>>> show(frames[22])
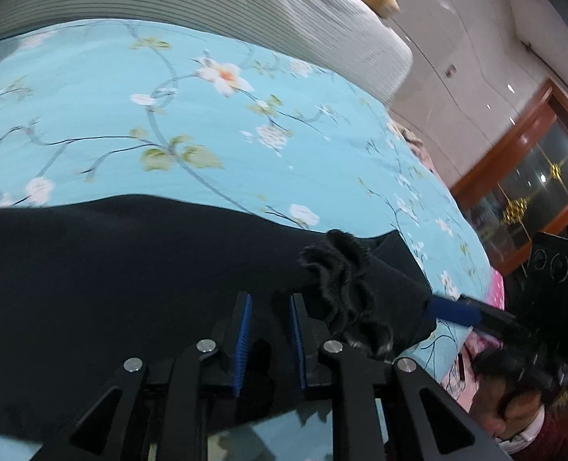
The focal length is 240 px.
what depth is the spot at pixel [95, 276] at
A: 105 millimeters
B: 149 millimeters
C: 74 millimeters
A
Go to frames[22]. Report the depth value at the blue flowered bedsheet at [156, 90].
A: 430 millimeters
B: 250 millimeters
B
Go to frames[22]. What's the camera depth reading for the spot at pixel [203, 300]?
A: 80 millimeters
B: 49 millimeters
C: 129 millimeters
C
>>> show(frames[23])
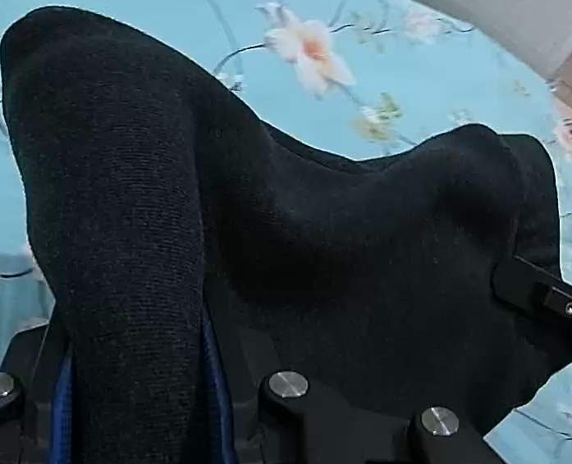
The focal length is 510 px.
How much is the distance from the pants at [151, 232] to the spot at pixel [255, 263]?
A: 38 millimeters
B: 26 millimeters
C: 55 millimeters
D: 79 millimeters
A
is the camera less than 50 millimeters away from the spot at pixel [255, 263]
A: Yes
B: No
B
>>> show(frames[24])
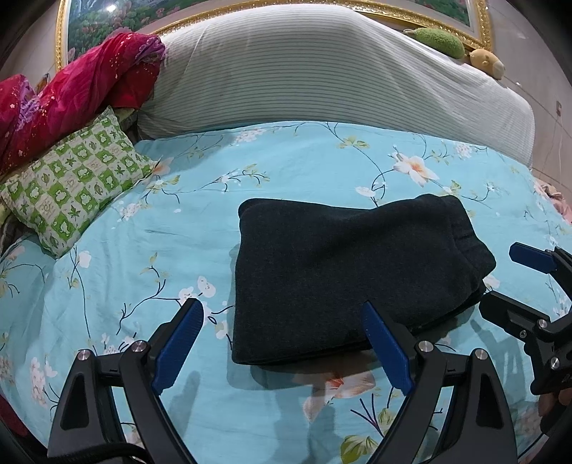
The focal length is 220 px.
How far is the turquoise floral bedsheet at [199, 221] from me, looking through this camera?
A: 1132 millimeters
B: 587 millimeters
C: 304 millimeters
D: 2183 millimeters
C
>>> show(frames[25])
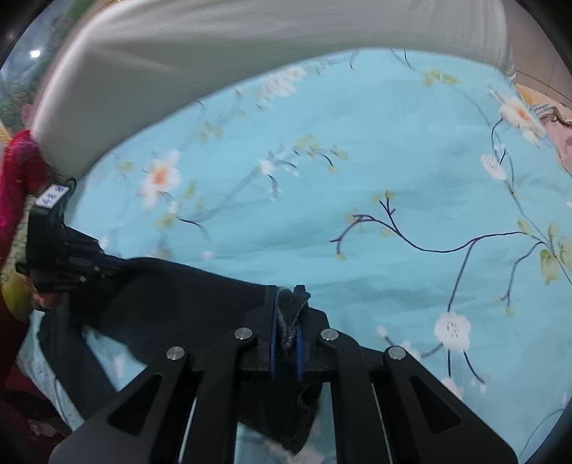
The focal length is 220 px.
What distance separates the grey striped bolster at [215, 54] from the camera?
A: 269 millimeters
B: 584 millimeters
A
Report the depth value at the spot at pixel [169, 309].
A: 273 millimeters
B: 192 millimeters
B
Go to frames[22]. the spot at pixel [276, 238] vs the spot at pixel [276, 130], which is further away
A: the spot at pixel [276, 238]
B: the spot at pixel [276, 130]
B
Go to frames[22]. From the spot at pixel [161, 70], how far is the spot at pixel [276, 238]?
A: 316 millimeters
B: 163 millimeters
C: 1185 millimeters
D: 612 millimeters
A
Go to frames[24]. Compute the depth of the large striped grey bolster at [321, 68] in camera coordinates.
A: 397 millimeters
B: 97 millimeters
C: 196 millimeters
A
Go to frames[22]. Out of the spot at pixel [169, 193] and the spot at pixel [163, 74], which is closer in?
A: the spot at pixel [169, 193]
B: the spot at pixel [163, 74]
A
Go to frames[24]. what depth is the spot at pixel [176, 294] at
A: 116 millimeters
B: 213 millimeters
B
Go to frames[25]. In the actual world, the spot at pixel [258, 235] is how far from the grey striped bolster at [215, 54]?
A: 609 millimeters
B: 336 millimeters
B
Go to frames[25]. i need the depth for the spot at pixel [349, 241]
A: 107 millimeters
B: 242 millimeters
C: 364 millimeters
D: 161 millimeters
D
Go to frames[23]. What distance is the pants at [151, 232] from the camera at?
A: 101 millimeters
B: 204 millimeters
A
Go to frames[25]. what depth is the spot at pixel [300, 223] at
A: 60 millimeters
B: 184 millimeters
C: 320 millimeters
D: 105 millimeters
B
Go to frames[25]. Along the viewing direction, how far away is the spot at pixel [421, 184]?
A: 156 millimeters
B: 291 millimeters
A
